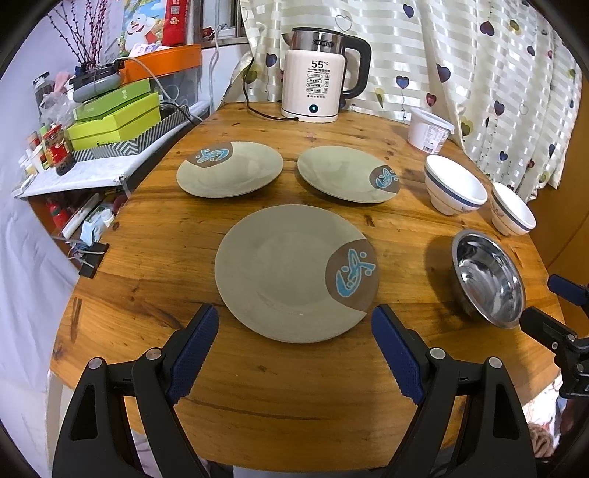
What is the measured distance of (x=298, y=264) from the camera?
8.26 inches

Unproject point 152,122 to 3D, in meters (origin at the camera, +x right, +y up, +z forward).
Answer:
(-0.337, 0.298, 0.405)

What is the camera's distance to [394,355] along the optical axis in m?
0.08

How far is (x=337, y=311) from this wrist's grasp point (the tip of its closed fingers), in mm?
62

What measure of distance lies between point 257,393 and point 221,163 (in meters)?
0.30

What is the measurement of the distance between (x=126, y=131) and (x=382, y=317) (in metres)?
0.54

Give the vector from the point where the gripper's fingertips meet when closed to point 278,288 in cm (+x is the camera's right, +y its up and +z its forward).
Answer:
(-1.2, -0.1, 6.2)

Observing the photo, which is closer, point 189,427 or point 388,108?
point 189,427

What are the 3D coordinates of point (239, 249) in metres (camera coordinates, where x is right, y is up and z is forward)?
(-0.050, -0.003, 0.208)

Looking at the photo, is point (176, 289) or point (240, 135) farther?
point (240, 135)

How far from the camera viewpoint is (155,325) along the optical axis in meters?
0.16

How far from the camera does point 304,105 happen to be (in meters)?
0.44

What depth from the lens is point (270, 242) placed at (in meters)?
0.22

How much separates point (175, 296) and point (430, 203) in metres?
0.36

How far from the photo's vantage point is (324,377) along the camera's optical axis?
5.90 inches

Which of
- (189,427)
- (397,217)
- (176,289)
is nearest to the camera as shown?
(189,427)

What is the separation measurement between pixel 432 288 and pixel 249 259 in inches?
7.52

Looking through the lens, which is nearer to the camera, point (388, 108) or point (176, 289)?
point (176, 289)

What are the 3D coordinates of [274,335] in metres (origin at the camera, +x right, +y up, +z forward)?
(-0.013, -0.066, 0.158)

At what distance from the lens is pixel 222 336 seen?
6.51 inches

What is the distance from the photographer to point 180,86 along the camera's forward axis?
1.585 feet

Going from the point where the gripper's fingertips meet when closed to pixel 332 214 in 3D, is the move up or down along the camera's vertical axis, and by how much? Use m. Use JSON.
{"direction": "up", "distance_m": 0.070}

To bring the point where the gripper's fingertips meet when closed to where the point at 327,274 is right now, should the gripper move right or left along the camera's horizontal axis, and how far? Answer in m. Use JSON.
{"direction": "right", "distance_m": 0.032}

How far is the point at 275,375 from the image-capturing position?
14.9cm

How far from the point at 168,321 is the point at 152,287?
0.135ft

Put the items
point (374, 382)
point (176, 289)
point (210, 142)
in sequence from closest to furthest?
point (374, 382)
point (176, 289)
point (210, 142)

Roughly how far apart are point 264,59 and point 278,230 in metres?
0.60
